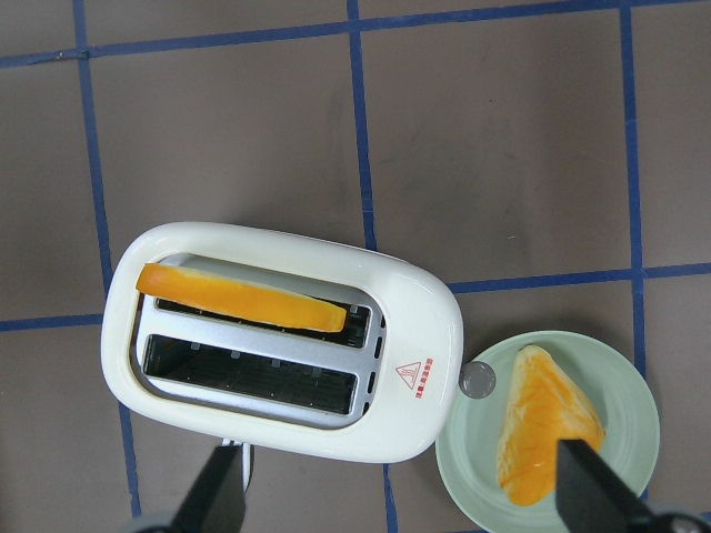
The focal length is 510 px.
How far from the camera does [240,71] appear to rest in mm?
459

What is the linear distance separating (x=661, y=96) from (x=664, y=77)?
0.017m

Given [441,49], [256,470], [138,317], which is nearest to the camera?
[138,317]

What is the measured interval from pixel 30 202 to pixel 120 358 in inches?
9.93

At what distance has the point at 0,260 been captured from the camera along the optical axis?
0.476 m

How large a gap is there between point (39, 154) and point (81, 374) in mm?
208

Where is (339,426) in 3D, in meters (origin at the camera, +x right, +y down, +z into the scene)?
(-0.014, 0.101, 0.317)

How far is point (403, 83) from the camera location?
1.502 ft

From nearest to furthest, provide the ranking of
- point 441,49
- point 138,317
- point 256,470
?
point 138,317
point 441,49
point 256,470

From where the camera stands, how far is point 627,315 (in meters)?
0.474

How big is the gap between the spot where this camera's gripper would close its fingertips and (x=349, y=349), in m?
0.159

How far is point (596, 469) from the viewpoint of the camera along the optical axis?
126 mm

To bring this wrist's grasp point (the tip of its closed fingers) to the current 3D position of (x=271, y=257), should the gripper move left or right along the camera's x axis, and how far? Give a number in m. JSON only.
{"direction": "left", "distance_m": 0.066}

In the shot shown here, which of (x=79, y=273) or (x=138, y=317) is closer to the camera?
(x=138, y=317)

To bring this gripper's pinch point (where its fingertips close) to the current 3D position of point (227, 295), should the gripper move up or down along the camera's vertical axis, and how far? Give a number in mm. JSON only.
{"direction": "up", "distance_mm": 45}

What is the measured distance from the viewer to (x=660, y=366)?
47.7 cm

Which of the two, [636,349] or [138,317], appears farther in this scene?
[636,349]

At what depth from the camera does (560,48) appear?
454 mm

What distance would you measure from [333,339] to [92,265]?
0.918 ft

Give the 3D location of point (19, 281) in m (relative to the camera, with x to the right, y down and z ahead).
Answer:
(-0.320, 0.017, 0.478)

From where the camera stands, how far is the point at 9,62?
1.508ft

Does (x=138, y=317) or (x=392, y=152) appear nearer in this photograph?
(x=138, y=317)

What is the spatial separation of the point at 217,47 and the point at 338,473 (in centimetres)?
40.9

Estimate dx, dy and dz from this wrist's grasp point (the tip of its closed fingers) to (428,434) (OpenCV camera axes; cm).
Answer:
(3.0, 4.6, 15.6)

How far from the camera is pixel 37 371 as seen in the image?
48.6 cm

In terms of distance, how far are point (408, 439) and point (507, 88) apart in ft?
1.038

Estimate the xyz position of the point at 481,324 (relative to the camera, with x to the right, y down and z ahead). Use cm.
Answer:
(11.1, 5.7, 47.6)
